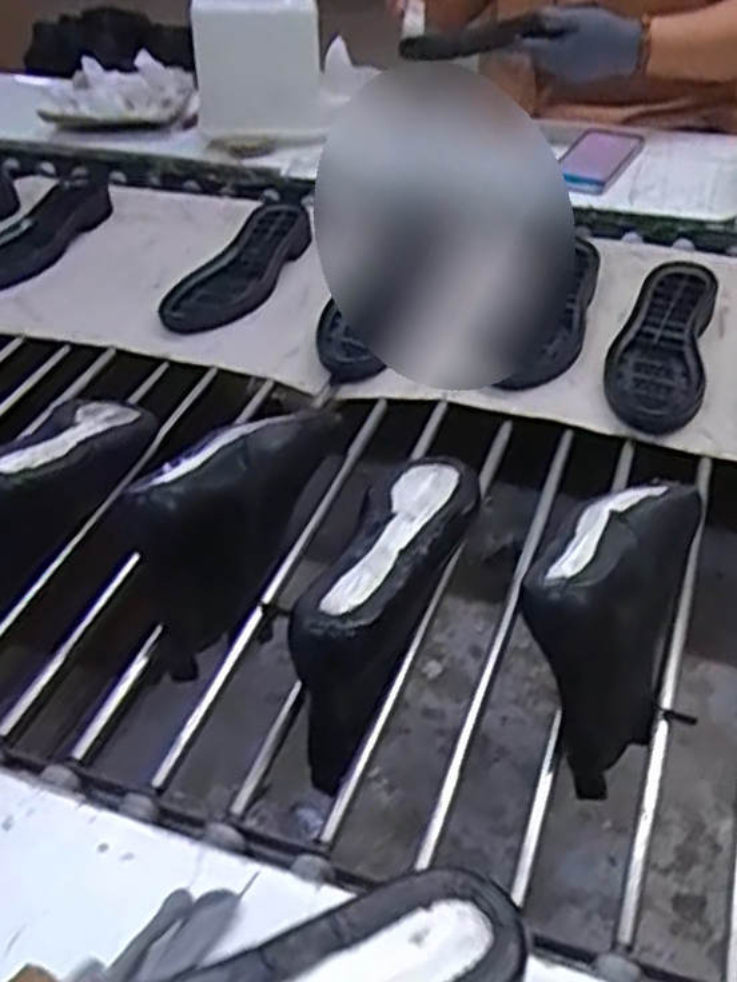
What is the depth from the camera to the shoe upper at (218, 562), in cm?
71.8
